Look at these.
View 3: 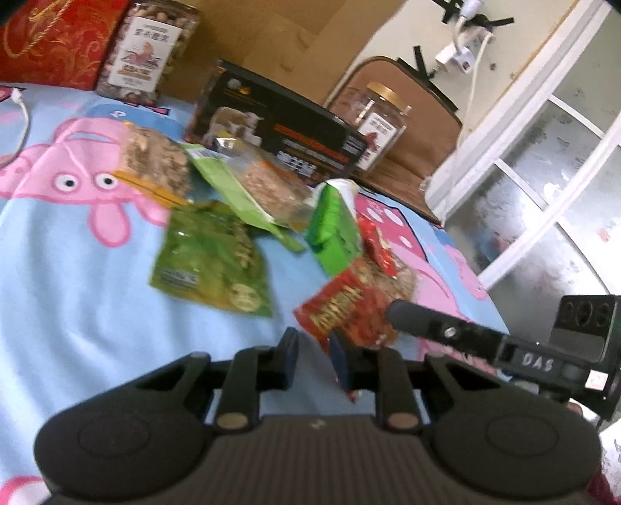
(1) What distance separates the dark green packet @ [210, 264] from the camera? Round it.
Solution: The depth is 6 inches.
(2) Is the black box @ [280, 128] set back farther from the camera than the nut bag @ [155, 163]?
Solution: yes
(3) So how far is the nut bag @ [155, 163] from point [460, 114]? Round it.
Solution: Roughly 27 inches in a straight line.
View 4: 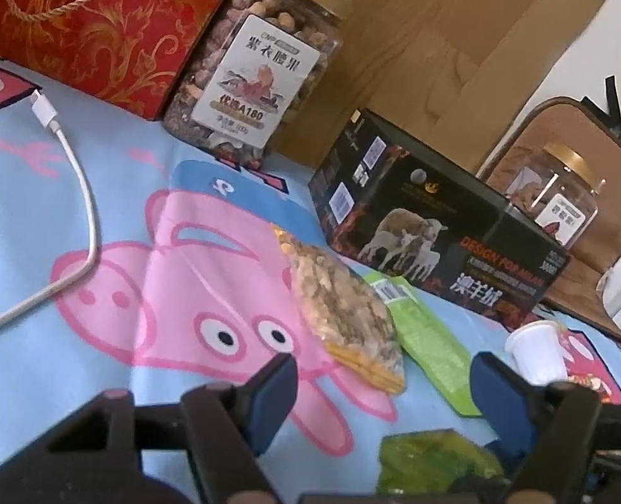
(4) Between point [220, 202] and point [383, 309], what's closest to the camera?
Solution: Point [383, 309] is closer.
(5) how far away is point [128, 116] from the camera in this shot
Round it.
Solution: It's 12 inches away.
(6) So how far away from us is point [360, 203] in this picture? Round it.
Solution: 12 inches or so.
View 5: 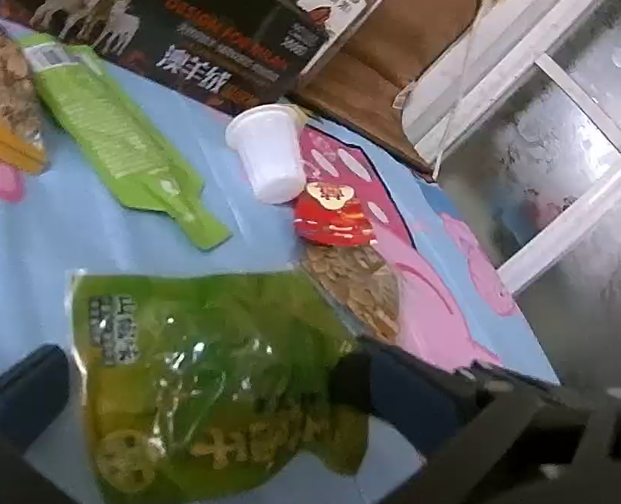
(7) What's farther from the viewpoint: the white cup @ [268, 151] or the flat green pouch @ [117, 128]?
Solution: I'd go with the white cup.
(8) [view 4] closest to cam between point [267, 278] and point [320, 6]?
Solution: Point [267, 278] is closer.
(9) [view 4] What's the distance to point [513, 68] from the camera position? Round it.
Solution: Looks like 19 inches.
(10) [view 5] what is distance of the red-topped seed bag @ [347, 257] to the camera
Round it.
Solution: 12 inches from the camera.
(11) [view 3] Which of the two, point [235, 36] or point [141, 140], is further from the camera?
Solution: Point [235, 36] sits farther back.
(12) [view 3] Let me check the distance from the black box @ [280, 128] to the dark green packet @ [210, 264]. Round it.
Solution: Around 7 inches, point to point.
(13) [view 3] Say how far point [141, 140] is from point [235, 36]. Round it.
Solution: I'd say 13 inches.
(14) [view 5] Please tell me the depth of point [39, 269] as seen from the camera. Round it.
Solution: Roughly 6 inches.
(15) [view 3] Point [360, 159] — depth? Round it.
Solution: Close to 13 inches.
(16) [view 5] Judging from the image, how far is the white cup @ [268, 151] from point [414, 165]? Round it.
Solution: Straight line: 16 inches.
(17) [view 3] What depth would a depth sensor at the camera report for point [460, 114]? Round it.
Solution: Looks like 23 inches.
